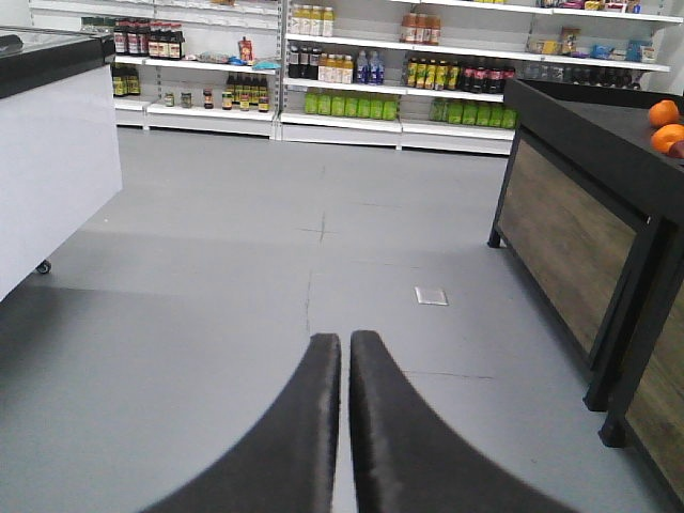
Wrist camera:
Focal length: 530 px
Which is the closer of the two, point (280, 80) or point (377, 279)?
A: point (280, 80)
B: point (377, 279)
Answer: B: point (377, 279)
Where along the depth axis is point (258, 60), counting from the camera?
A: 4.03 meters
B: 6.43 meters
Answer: A: 4.03 meters
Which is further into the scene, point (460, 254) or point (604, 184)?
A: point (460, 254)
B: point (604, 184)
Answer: A: point (460, 254)
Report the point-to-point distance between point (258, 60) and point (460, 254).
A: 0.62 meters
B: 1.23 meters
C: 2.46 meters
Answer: C: 2.46 meters
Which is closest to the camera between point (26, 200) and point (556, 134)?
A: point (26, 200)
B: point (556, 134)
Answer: A: point (26, 200)
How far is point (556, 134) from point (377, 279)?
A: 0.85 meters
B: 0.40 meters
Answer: A: 0.85 meters
